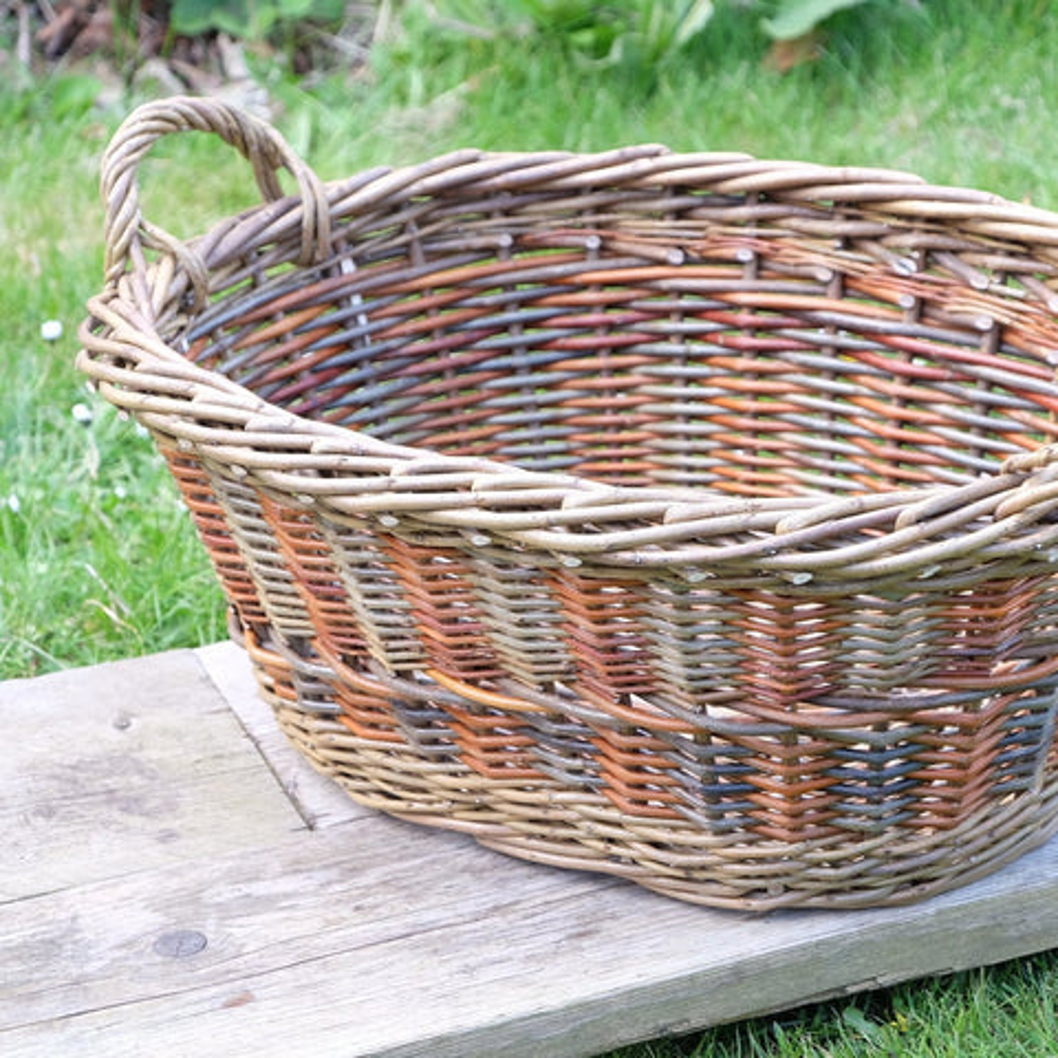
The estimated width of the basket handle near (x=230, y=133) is 12 centimeters.
